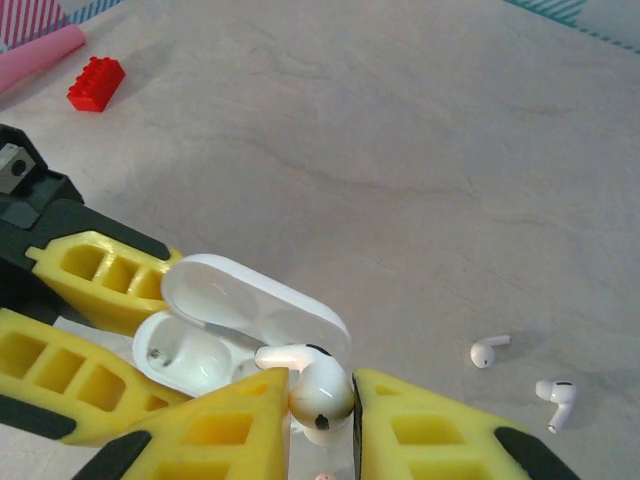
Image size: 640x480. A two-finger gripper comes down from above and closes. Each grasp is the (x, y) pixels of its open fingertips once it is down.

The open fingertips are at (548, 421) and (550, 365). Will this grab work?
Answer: Yes

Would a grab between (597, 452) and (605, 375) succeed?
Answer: No

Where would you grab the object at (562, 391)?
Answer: [[553, 421], [558, 368]]

